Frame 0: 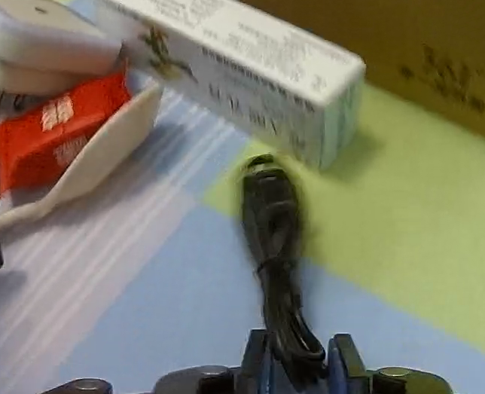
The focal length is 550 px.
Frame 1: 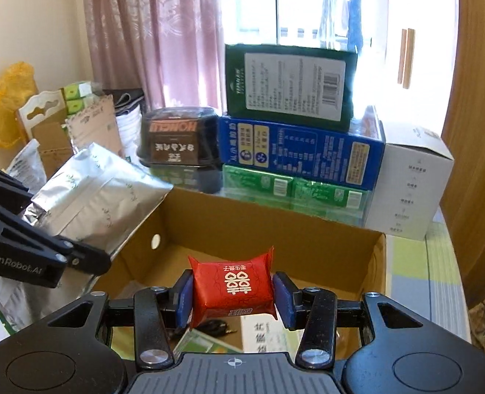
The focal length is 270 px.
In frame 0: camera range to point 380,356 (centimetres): 16.7
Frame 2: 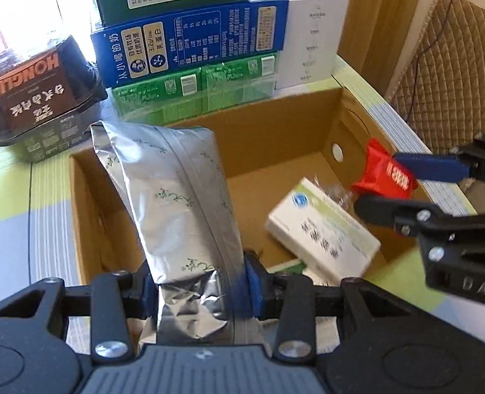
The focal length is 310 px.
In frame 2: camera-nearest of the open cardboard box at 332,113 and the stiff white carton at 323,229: stiff white carton
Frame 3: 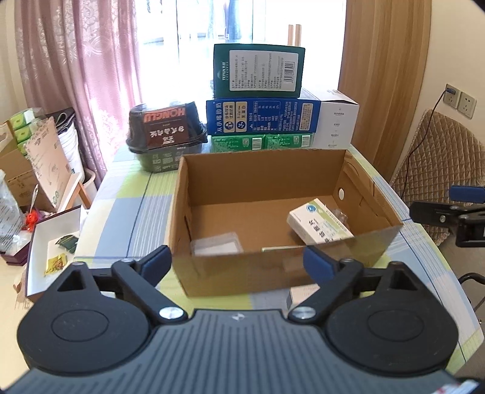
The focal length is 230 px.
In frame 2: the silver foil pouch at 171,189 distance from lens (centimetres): 11.4
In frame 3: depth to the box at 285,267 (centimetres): 27.8
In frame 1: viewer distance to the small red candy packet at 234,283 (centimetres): 12.9
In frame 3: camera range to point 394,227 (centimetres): 26.5
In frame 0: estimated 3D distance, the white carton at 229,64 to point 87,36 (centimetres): 6.5
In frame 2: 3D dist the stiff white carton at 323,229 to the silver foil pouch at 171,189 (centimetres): 24.6
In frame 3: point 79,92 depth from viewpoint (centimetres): 110.9
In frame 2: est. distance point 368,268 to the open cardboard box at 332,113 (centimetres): 20.4
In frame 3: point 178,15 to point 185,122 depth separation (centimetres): 65.9
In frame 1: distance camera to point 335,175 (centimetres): 43.1
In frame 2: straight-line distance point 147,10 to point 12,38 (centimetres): 118.8
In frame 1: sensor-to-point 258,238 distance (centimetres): 37.5
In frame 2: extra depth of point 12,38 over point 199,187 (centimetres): 83.1
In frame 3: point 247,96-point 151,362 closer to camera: point 151,362
